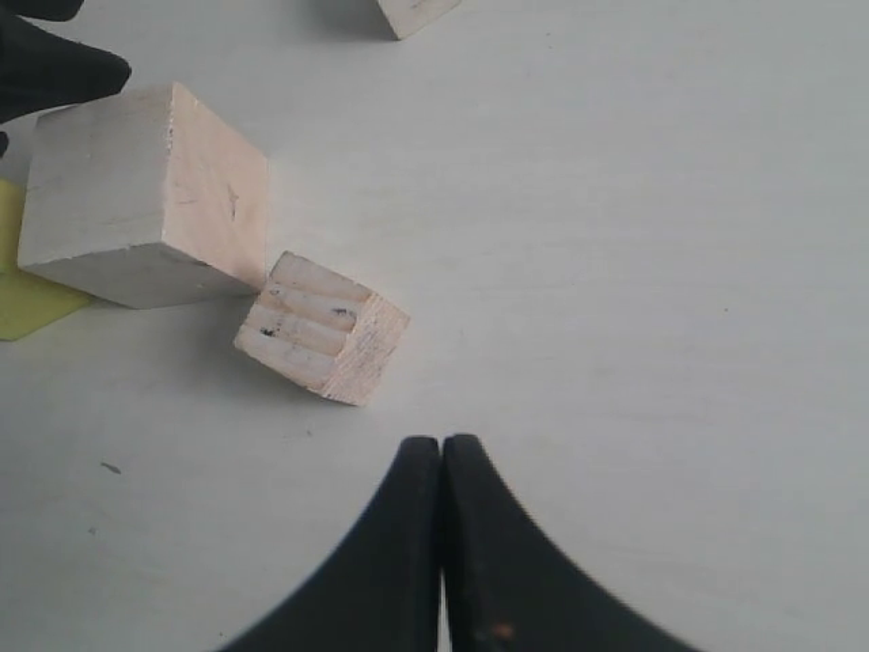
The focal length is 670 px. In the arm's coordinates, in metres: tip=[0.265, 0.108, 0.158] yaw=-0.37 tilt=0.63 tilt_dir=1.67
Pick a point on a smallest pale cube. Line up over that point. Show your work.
Smallest pale cube: at (321, 329)
Where the gripper would land: (560, 458)
Gap right in the picture: about -0.094 m
Gap up in the picture: about 0.052 m
Picture right, in the arm's axes = (cos(yaw), sin(yaw)) = (cos(-0.37), sin(-0.37)) = (0.932, -0.362)
Picture up, in the arm's axes = (-sin(yaw), cos(yaw)) = (0.362, 0.932)
Move = gap right * picture right + gap up * picture up = -0.094 * (0.932, -0.362) + 0.052 * (0.362, 0.932) = (-0.069, 0.082) m
New position = tip + move = (0.265, 0.108) + (-0.069, 0.082) = (0.196, 0.190) m
Length of the move = sqrt((-0.069)^2 + 0.082^2) = 0.107 m
Already lined up (within 0.02 m)? 0.107 >= 0.02, so no
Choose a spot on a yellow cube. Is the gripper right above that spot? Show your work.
Yellow cube: at (34, 302)
Where the gripper would land: (560, 458)
Gap right in the picture: about -0.286 m
Gap up in the picture: about 0.080 m
Picture right, in the arm's axes = (cos(yaw), sin(yaw)) = (cos(-0.37), sin(-0.37)) = (0.932, -0.362)
Picture up, in the arm's axes = (-sin(yaw), cos(yaw)) = (0.362, 0.932)
Move = gap right * picture right + gap up * picture up = -0.286 * (0.932, -0.362) + 0.080 * (0.362, 0.932) = (-0.238, 0.178) m
New position = tip + move = (0.265, 0.108) + (-0.238, 0.178) = (0.027, 0.286) m
Length of the move = sqrt((-0.238)^2 + 0.178^2) = 0.297 m
Lined up (within 0.02 m)? 0.297 >= 0.02, so no
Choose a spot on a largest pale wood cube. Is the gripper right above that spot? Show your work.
Largest pale wood cube: at (145, 213)
Where the gripper would land: (560, 458)
Gap right in the picture: about -0.166 m
Gap up in the picture: about 0.101 m
Picture right, in the arm's axes = (cos(yaw), sin(yaw)) = (cos(-0.37), sin(-0.37)) = (0.932, -0.362)
Picture up, in the arm's axes = (-sin(yaw), cos(yaw)) = (0.362, 0.932)
Move = gap right * picture right + gap up * picture up = -0.166 * (0.932, -0.362) + 0.101 * (0.362, 0.932) = (-0.118, 0.154) m
New position = tip + move = (0.265, 0.108) + (-0.118, 0.154) = (0.147, 0.262) m
Length of the move = sqrt((-0.118)^2 + 0.154^2) = 0.194 m
Lined up (within 0.02 m)? 0.194 >= 0.02, so no
